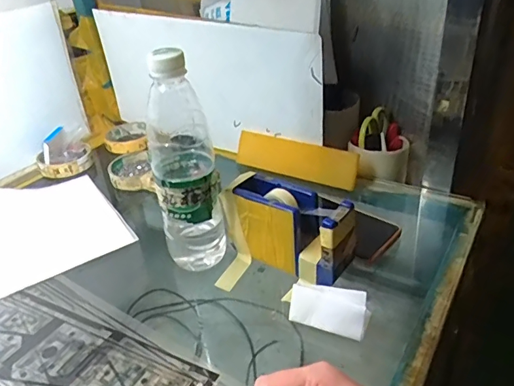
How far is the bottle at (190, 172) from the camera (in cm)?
45.6
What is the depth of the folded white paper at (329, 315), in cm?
40.7
